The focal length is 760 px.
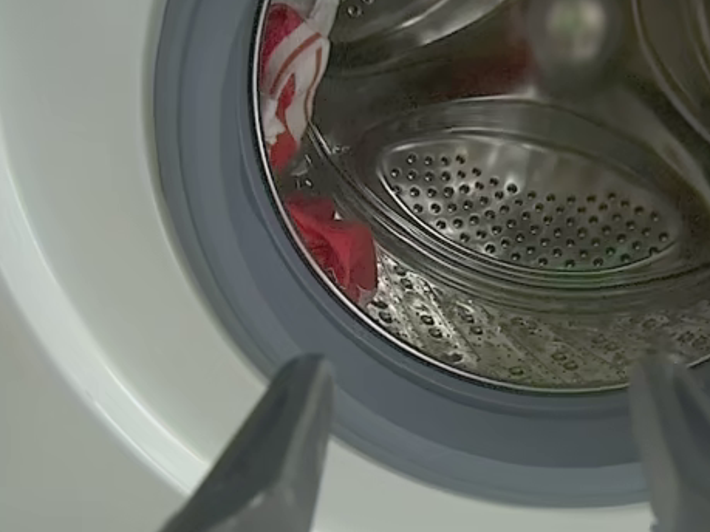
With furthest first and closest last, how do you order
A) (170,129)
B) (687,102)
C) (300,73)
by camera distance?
(687,102) > (300,73) > (170,129)

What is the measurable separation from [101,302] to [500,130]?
1.371ft

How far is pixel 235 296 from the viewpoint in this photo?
38.1cm

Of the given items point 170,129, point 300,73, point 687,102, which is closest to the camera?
point 170,129

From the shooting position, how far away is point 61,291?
40.5 centimetres

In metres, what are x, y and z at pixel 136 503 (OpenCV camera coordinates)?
(-0.119, 0.132, 0.440)

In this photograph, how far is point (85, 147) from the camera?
14.55 inches

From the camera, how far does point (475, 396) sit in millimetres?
434

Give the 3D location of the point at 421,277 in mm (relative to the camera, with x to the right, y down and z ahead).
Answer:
(65, 13, 758)

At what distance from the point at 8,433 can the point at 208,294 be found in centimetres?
14.9

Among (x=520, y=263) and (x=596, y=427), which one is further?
(x=520, y=263)

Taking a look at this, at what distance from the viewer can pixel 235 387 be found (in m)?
0.41

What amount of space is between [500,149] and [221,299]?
15.95 inches

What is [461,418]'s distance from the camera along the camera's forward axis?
41.4 centimetres

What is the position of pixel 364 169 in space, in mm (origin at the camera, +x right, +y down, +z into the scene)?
(11, -92, 762)

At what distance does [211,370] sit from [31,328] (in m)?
0.08

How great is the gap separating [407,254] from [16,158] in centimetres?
44.2

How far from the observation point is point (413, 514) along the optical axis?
16.41 inches

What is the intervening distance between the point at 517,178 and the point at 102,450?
45.0cm

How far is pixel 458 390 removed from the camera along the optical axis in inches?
17.22

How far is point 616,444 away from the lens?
380 mm

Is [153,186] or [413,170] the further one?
[413,170]

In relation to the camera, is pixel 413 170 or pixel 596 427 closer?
pixel 596 427
